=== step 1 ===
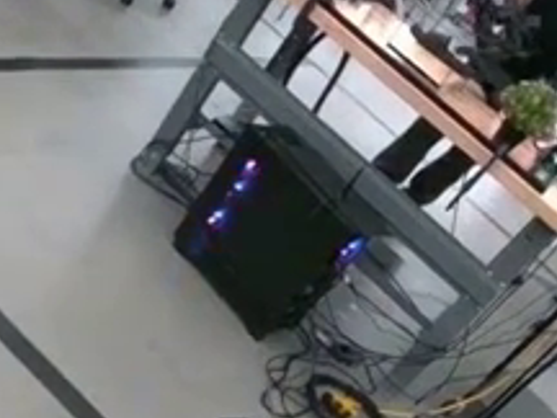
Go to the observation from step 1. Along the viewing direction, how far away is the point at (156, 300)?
2.42 metres

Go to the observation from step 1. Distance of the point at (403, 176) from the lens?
2.69 metres

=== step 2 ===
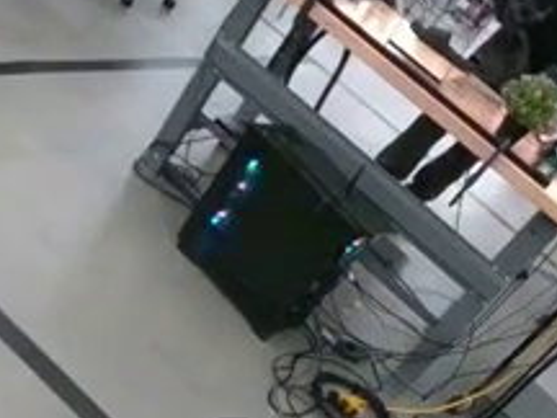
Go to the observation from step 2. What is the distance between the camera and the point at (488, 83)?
2.80 metres

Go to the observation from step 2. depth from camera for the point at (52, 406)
1.87 metres

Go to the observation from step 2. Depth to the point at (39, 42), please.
3.26 metres

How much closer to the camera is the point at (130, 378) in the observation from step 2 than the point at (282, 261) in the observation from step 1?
0.46 metres

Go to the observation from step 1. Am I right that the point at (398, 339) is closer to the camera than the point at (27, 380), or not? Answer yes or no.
no

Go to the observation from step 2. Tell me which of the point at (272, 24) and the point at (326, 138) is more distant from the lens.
the point at (272, 24)

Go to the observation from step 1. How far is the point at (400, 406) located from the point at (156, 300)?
0.92 metres

